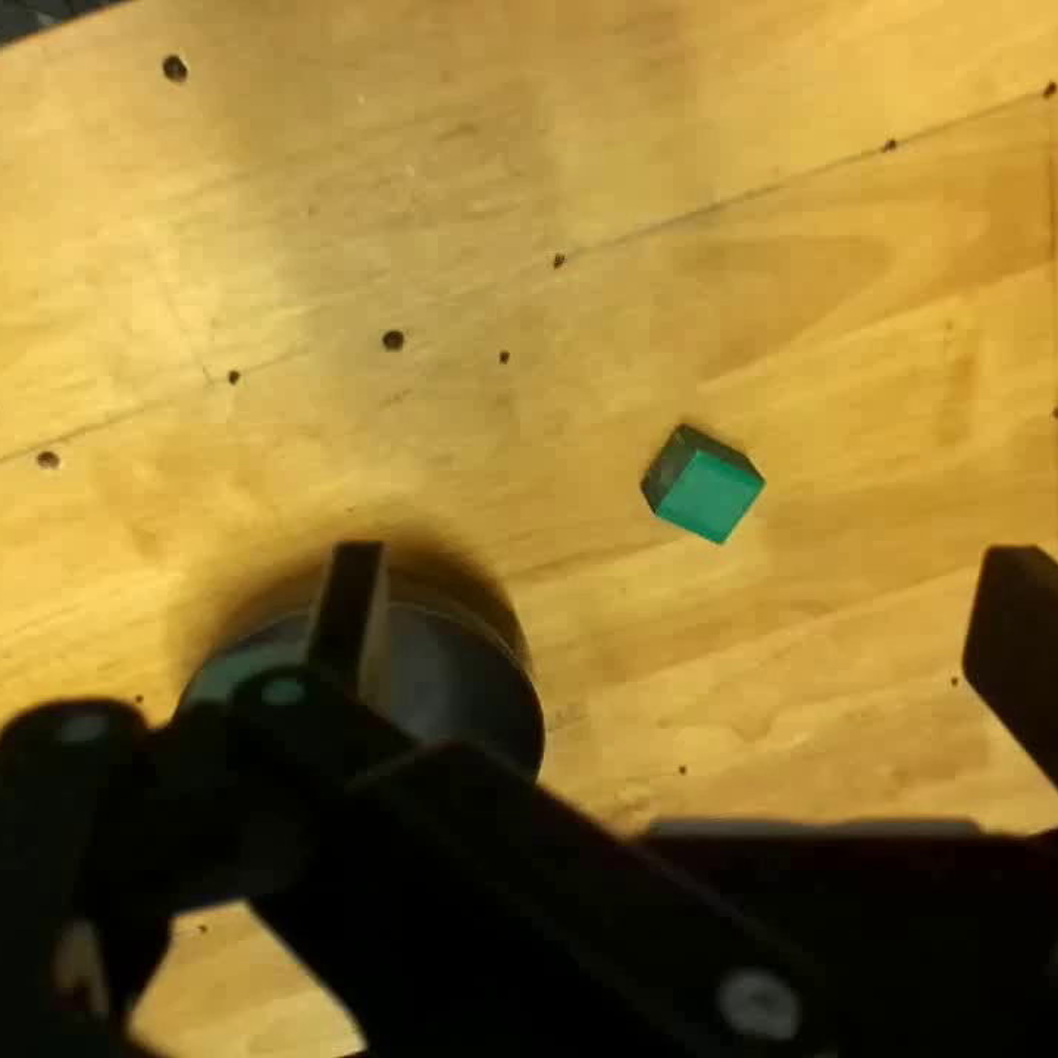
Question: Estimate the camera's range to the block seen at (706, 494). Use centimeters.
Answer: approx. 50.7 cm

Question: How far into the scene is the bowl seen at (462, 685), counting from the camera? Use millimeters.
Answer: approx. 504 mm

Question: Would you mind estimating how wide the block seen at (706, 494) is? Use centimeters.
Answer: approx. 5.1 cm

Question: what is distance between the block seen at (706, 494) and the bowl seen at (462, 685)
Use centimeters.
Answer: approx. 14.5 cm

